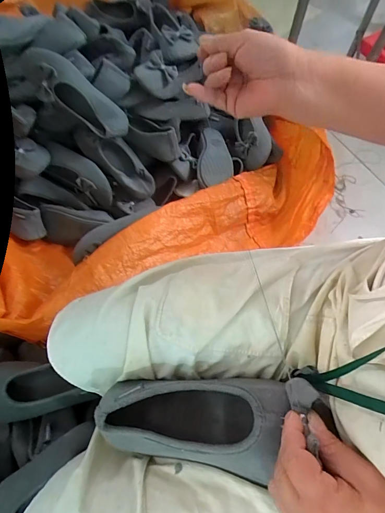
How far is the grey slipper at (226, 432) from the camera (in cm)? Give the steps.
Opposite edges: (95, 415), (330, 415)
Real size across the view ≈ 22.9 cm
Size in the image = 330 - 95 = 235 px
Focal length ≈ 320 px
Distance from the camera = focal length * real size / size in the image = 320 * 22.9 / 235 = 31.2 cm
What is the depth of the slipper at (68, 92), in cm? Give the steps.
Opposite edges: (24, 50), (119, 137)
Real size across the view ≈ 29.5 cm
Size in the image = sqrt((119 - 24)^2 + (137 - 50)^2) = 129 px
Distance from the camera = focal length * real size / size in the image = 320 * 29.5 / 129 = 73.2 cm
